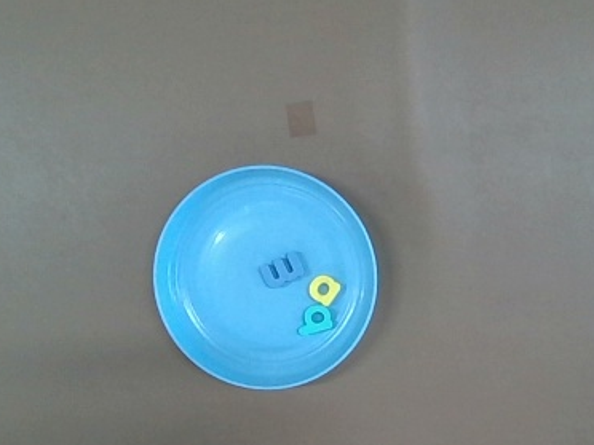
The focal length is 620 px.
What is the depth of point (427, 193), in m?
0.559
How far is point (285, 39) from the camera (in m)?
0.546
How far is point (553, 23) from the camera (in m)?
0.540
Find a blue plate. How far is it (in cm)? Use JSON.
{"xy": [243, 246], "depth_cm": 56.2}
